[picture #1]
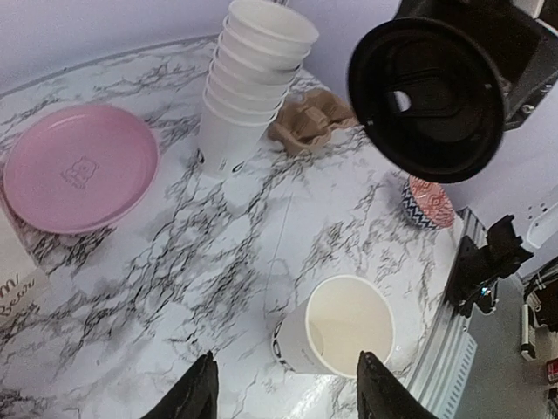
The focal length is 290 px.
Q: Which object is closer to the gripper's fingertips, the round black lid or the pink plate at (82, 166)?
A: round black lid
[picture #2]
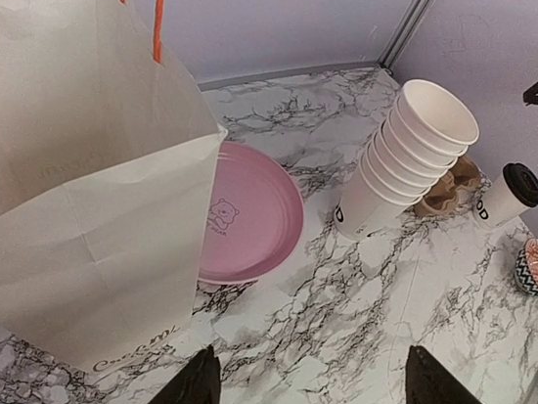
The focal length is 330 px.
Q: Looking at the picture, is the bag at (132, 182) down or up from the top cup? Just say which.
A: down
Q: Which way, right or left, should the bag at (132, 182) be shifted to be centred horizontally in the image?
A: right
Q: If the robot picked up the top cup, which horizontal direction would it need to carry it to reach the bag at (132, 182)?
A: left
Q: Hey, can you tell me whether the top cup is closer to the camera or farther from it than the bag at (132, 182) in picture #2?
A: farther
